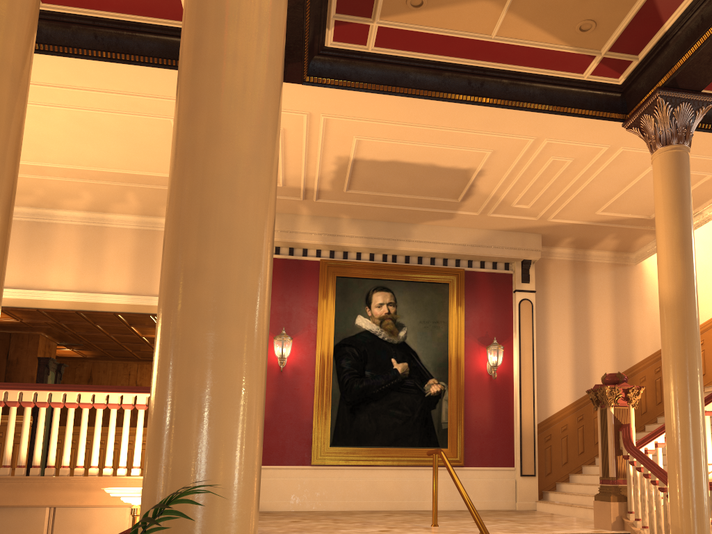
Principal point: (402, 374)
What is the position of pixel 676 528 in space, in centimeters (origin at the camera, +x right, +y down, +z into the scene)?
(253, 141, 555)

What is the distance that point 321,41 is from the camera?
5702mm

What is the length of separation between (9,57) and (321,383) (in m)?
8.06

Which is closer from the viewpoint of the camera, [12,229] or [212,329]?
[212,329]

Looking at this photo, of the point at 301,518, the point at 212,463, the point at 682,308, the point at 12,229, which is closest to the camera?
the point at 212,463

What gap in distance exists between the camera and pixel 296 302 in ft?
33.2

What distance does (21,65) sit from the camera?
1971 mm

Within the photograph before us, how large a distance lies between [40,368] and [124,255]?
3.44 metres

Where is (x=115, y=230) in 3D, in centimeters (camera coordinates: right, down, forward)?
(-480, -238, 998)

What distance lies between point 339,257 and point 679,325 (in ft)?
20.2

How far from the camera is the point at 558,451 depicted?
424 inches

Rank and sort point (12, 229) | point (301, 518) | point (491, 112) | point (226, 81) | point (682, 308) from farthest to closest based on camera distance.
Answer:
point (12, 229) > point (301, 518) > point (491, 112) > point (682, 308) > point (226, 81)

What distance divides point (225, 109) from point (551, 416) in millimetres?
9648

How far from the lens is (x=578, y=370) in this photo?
36.4ft

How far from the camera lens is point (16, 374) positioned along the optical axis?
1147 cm

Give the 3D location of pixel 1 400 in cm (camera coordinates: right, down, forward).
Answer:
(-386, 25, 580)

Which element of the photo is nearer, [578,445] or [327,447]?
[327,447]

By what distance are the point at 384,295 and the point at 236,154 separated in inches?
335

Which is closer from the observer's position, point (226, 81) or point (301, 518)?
point (226, 81)

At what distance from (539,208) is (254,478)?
343 inches

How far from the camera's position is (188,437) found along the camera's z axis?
5.74 feet

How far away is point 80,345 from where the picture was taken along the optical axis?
13.0m

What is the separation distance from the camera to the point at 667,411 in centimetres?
576
